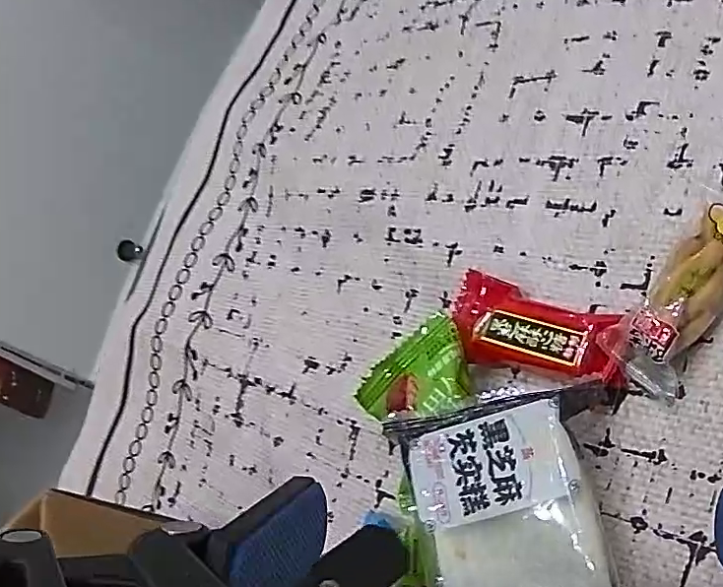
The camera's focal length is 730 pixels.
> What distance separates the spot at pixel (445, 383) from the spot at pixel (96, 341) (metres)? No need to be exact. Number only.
1.28
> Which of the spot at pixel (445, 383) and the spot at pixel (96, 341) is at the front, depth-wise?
spot at pixel (445, 383)
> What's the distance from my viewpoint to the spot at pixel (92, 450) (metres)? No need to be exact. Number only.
0.44
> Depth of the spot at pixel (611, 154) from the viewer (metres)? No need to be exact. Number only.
0.25
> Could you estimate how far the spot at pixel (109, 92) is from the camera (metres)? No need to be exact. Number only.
1.36
